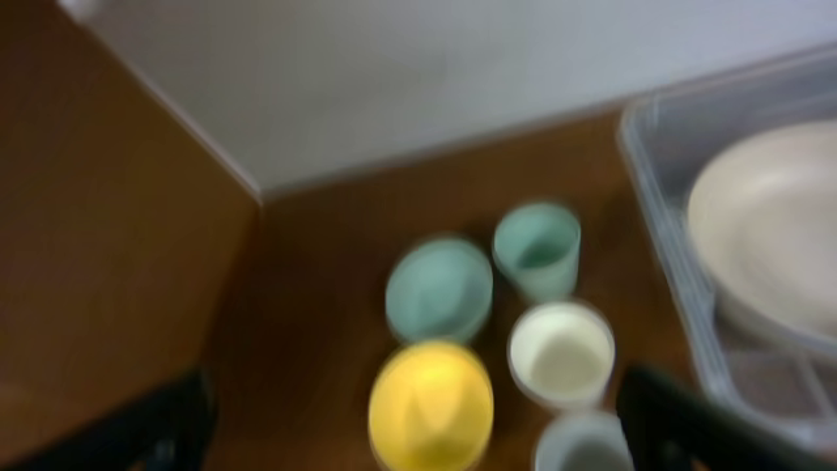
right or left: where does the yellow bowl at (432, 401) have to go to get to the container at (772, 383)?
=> right
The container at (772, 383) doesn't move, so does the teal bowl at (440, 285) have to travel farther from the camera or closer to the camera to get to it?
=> closer
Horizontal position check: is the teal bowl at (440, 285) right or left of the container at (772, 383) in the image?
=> left
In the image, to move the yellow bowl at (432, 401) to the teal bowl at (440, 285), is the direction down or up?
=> up
